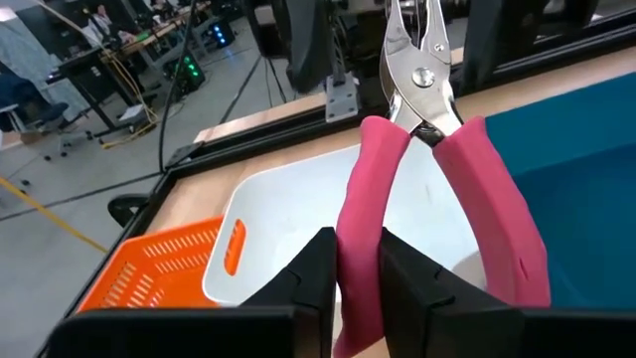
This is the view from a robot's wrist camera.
<question>The surface at (x=229, y=112) or the steel-jawed pliers at pixel (x=370, y=199), which one's closer?</question>
<answer>The steel-jawed pliers at pixel (x=370, y=199)</answer>
<question>The surface at (x=137, y=177) or the surface at (x=416, y=343), which one's closer?</question>
<answer>The surface at (x=416, y=343)</answer>
<question>The surface at (x=121, y=142) or the surface at (x=256, y=222), which one's closer?</question>
<answer>The surface at (x=256, y=222)</answer>
<question>The surface at (x=39, y=296) or the surface at (x=19, y=94), which one's closer?</question>
<answer>The surface at (x=39, y=296)</answer>
<question>How much is the distance from the steel-jawed pliers at pixel (x=370, y=199) to the surface at (x=256, y=222)? Give it in m.</question>
<answer>Roughly 0.23 meters</answer>
